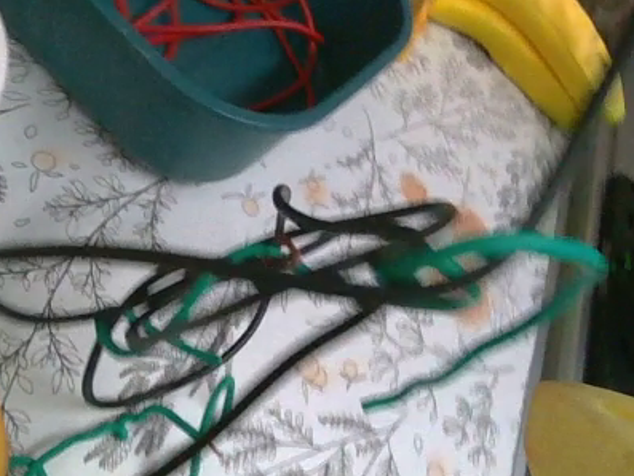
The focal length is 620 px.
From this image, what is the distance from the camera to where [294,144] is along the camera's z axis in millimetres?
306

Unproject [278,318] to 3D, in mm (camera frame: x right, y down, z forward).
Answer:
(-16, 33, 257)

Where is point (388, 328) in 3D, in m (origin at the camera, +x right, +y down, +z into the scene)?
(0.032, 0.040, 0.288)

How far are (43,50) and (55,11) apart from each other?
2.7cm

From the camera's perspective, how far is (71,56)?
0.715 ft

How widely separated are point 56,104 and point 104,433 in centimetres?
13.0

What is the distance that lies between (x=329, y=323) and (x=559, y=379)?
14.3 centimetres

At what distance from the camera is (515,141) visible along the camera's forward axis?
42.1 centimetres

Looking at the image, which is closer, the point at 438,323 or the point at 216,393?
the point at 216,393

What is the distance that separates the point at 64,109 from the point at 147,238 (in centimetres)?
6.4

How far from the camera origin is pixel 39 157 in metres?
0.227

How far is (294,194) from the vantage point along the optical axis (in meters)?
0.292

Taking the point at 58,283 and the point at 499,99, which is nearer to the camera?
the point at 58,283

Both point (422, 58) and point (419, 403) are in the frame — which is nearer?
point (419, 403)

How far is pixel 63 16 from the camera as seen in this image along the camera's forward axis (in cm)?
20.5

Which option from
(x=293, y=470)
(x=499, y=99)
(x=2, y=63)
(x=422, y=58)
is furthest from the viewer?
(x=499, y=99)

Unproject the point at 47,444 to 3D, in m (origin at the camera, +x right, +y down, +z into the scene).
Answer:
(-0.083, 0.064, 0.189)

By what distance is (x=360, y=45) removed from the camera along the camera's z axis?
1.010 ft

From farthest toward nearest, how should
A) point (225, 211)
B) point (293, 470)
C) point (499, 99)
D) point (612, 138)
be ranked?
point (612, 138) → point (499, 99) → point (225, 211) → point (293, 470)

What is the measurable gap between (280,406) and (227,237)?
0.233ft

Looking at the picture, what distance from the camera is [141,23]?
0.270 metres

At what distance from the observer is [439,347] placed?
30.0 centimetres

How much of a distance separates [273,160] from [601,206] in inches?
10.15
